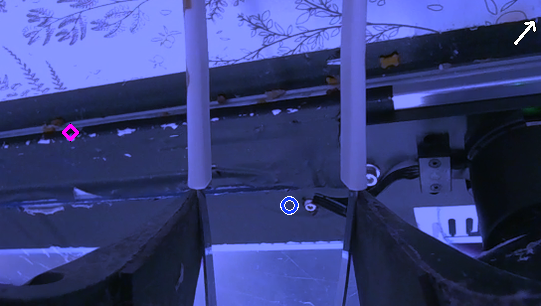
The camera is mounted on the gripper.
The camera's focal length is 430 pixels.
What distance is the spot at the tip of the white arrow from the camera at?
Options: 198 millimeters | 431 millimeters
198 millimeters
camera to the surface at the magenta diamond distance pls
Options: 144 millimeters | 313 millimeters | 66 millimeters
313 millimeters
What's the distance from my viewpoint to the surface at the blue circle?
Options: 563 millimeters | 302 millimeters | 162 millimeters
302 millimeters
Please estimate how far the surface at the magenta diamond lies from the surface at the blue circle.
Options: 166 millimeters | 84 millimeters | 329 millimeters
166 millimeters
